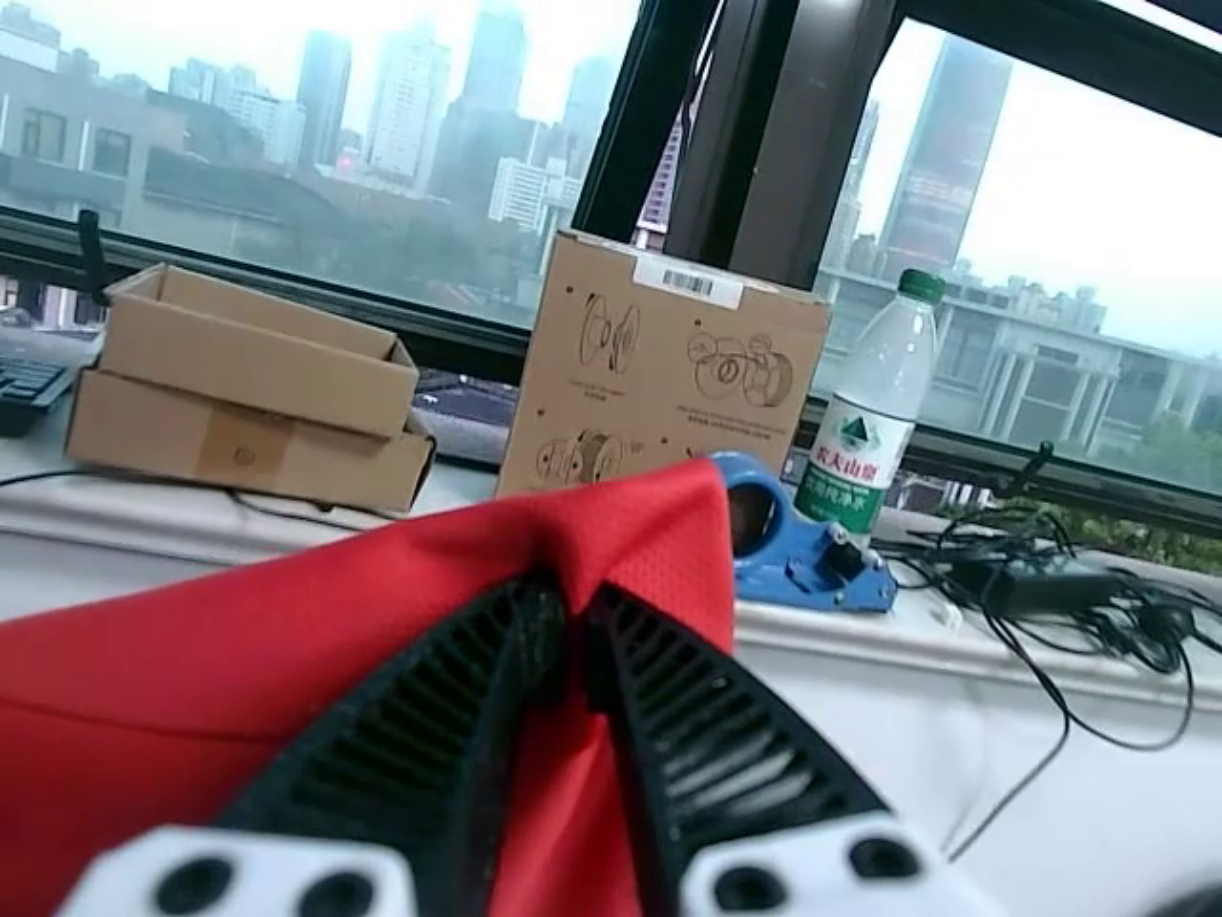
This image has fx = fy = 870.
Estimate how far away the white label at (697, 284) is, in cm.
52.0
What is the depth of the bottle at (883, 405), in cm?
55.3
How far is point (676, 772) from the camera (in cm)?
8.9
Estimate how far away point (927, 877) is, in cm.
7.3
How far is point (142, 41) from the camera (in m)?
0.71
